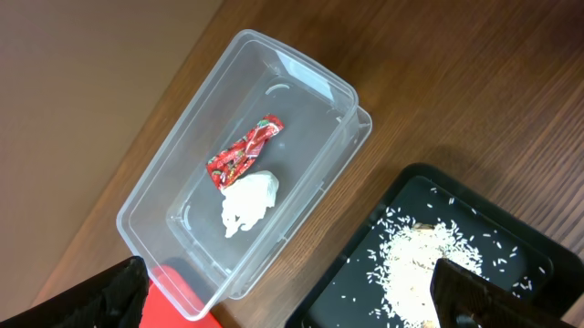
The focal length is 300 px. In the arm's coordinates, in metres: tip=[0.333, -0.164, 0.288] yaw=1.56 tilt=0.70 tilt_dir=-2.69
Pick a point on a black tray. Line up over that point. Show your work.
Black tray: pixel (327, 310)
Where the gripper would land: (373, 233)
Error right in the picture ~ -0.061 m
Error up in the picture ~ -0.097 m
Picture right, in the arm's axes = (cos(yaw), sin(yaw)) = (cos(1.56), sin(1.56)) = (0.011, 1.000)
Picture up, in the arm's axes = (-sin(yaw), cos(yaw)) = (-1.000, 0.011)
Move = error right * picture right + error up * picture up = -0.061 * (0.011, 1.000) + (-0.097) * (-1.000, 0.011) = (0.096, -0.062) m
Target = tip + move = (0.333, -0.164) + (0.096, -0.062) = (0.429, -0.226) m
Length of the move = sqrt(0.096**2 + (-0.062)**2) = 0.114 m
Already lined up (within 0.02 m)? 0.114 >= 0.02, so no
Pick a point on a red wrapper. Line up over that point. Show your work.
Red wrapper: pixel (228, 165)
Where the gripper would land: (373, 233)
Error right in the picture ~ -0.202 m
Error up in the picture ~ 0.095 m
Picture right, in the arm's axes = (cos(yaw), sin(yaw)) = (cos(1.56), sin(1.56)) = (0.011, 1.000)
Picture up, in the arm's axes = (-sin(yaw), cos(yaw)) = (-1.000, 0.011)
Move = error right * picture right + error up * picture up = -0.202 * (0.011, 1.000) + 0.095 * (-1.000, 0.011) = (-0.097, -0.201) m
Target = tip + move = (0.333, -0.164) + (-0.097, -0.201) = (0.236, -0.365) m
Length of the move = sqrt((-0.097)**2 + (-0.201)**2) = 0.223 m
Already lined up (within 0.02 m)? 0.223 >= 0.02, so no
